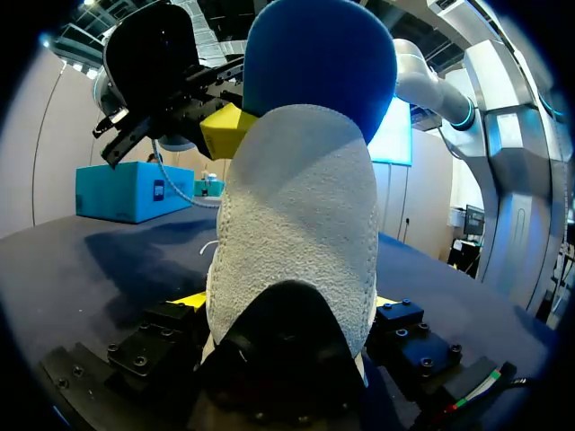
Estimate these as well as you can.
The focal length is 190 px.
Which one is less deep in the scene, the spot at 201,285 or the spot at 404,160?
the spot at 201,285

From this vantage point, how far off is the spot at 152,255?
approximately 0.7 feet

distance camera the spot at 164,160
approximately 7.2 feet

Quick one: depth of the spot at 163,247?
approximately 0.8 feet

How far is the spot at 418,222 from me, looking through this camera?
approximately 7.0 feet

